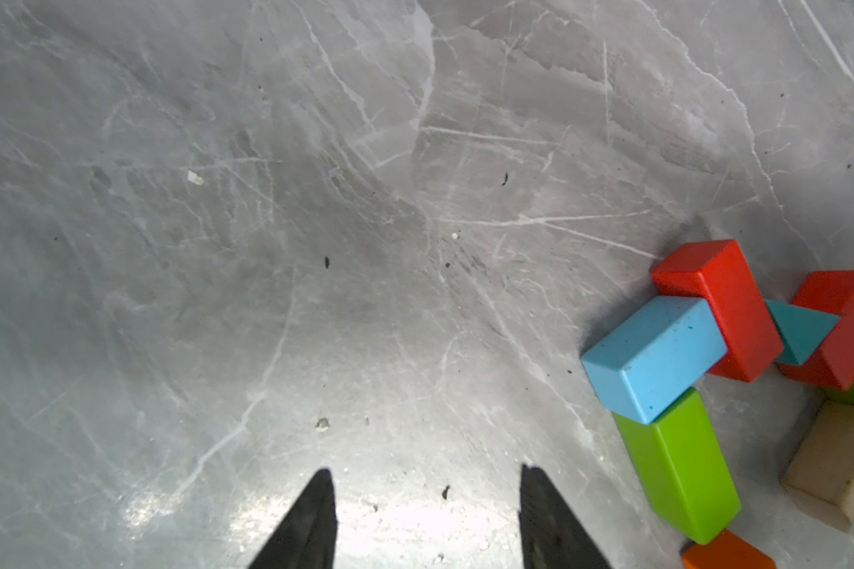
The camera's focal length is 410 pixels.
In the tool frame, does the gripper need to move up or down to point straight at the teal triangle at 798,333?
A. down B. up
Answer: A.
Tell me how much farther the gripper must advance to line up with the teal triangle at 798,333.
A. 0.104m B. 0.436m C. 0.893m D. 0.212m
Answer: A.
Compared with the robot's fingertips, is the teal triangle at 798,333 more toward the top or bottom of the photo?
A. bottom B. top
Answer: B.
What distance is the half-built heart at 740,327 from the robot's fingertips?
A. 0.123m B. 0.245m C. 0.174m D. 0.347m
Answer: C.
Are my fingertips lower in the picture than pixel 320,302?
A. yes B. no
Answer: A.
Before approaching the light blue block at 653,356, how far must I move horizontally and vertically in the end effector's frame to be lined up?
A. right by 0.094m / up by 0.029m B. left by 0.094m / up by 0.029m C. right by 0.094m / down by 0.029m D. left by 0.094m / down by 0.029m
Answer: C.
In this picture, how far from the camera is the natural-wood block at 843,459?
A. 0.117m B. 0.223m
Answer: B.
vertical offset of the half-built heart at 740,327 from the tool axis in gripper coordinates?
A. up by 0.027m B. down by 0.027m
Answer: B.
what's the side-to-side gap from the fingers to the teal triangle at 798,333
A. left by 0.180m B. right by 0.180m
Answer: B.
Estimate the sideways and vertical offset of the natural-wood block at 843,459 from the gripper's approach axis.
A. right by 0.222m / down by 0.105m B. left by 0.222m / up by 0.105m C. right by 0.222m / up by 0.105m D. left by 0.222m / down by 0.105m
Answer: A.
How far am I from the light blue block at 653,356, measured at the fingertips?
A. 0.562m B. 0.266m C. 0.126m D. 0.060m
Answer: C.
